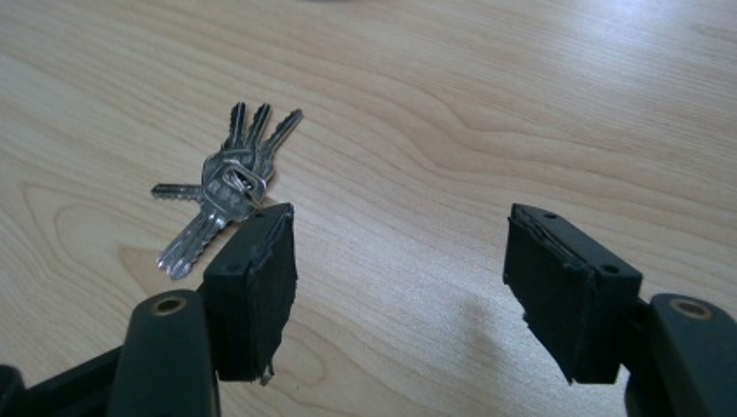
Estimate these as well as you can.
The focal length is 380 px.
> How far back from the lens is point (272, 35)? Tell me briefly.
Point (272, 35) has a depth from the camera of 8.5 in.
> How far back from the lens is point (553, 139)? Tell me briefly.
From the viewpoint of this photo, point (553, 139) is 6.4 in away.
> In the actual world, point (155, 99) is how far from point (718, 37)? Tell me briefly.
Point (155, 99) and point (718, 37) sit about 11.2 in from each other.
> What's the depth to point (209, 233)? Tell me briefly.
Point (209, 233) has a depth from the camera of 6.1 in.
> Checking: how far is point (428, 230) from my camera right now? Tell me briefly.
Seen from the camera, point (428, 230) lies at a depth of 5.9 in.
